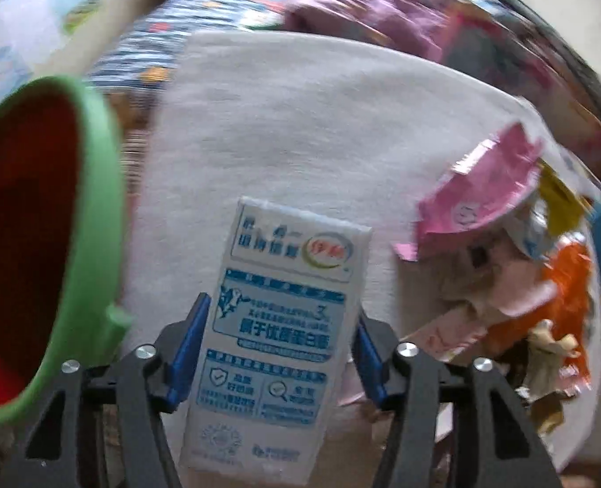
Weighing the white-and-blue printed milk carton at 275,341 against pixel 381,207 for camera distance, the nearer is the white-and-blue printed milk carton at 275,341.
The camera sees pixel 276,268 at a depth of nine centimetres.
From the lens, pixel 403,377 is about seven centimetres away.
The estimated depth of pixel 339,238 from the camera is ten centimetres.
